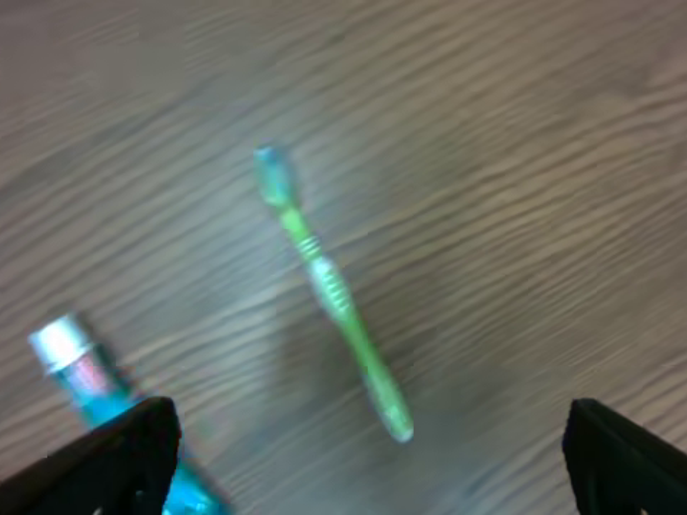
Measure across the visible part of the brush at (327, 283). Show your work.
Actual size ≈ 19.1 cm
Opposite edges: (259, 147), (405, 440)
Size in the image = √((405 - 259)² + (440 - 147)²) = 327 px
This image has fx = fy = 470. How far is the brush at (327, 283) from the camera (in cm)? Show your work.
Depth = focal length × actual size / size in the image = 470 × 19.1 / 327 = 27.5 cm
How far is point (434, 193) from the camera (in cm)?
27.9
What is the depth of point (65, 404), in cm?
25.5
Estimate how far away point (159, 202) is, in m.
0.263
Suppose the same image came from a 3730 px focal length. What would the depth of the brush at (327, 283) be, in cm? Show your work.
Depth = focal length × actual size / size in the image = 3730 × 19.1 / 327 = 217.9 cm
